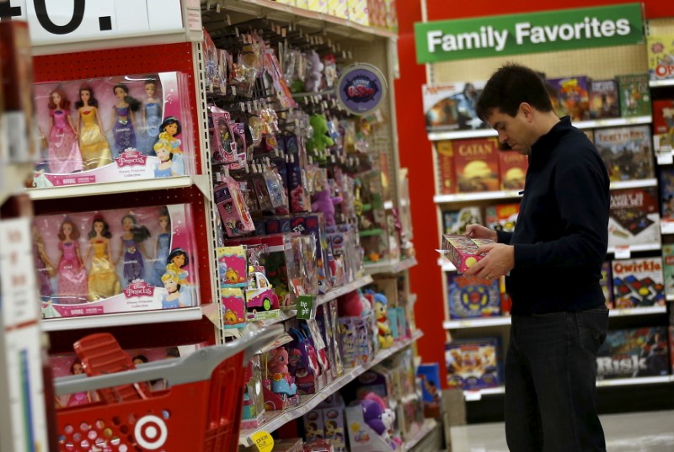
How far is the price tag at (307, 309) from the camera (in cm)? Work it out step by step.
Opposite edges: (306, 295), (306, 320)
Physical size ≈ 9.7 cm
Apparent size = 320 - 295 = 25 px
Focal length ≈ 2050 px
Depth = focal length · physical size / apparent size = 2050 · 9.7 / 25 = 795.4 cm
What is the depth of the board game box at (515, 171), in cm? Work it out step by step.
Opposite edges: (513, 151), (513, 190)
Physical size ≈ 26.8 cm
Apparent size = 190 - 151 = 39 px
Depth = focal length · physical size / apparent size = 2050 · 26.8 / 39 = 1408.7 cm
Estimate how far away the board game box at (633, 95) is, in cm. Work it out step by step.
Opposite edges: (631, 74), (636, 116)
Physical size ≈ 29.1 cm
Apparent size = √((636 - 631)² + (116 - 74)²) = 42 px
Depth = focal length · physical size / apparent size = 2050 · 29.1 / 42 = 1420.4 cm
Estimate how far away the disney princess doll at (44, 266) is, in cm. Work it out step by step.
Opposite edges: (35, 222), (48, 300)
Physical size ≈ 26.1 cm
Apparent size = √((48 - 35)² + (300 - 222)²) = 79 px
Depth = focal length · physical size / apparent size = 2050 · 26.1 / 79 = 677.3 cm
